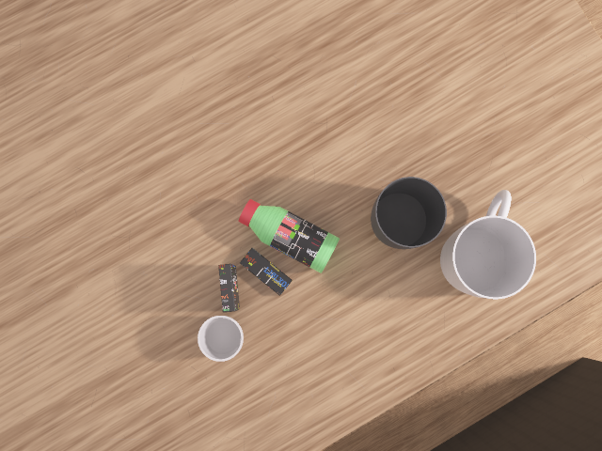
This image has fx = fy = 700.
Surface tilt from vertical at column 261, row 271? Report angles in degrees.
90
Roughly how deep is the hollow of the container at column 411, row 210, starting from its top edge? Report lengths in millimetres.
88
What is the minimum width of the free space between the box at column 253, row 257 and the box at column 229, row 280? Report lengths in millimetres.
6
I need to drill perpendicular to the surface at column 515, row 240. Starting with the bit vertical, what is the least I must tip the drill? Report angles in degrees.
87
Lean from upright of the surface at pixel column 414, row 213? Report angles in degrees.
90
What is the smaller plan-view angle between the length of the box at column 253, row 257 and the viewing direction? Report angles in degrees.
56
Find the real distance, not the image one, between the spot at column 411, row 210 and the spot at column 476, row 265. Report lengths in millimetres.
100
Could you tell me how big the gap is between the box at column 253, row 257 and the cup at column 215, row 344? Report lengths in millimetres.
55
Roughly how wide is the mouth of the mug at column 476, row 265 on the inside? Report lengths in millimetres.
85
